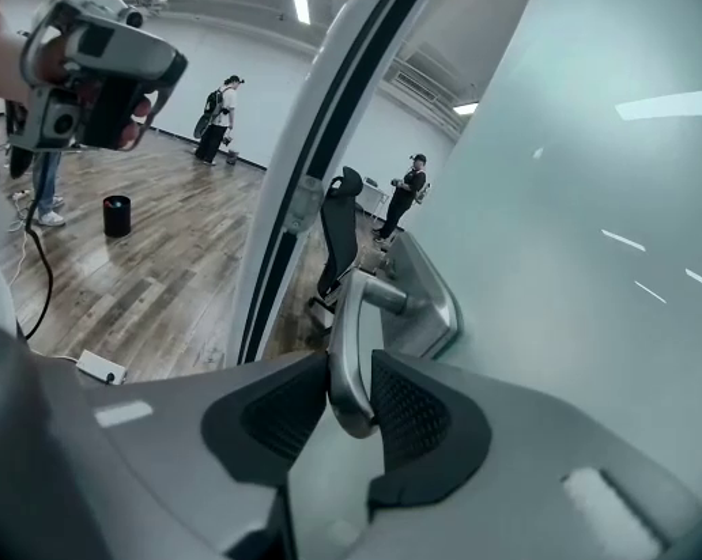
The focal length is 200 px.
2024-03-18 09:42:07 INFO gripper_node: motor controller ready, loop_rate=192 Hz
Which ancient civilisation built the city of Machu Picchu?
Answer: The Inca civilisation.
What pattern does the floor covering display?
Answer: Wood-grain planks.
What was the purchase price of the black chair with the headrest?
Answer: The photo cannot show that.
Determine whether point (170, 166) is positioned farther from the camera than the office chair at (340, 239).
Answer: Yep.
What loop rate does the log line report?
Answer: 192 Hz.
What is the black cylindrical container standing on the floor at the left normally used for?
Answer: A container of this kind is normally used for holding rubbish.
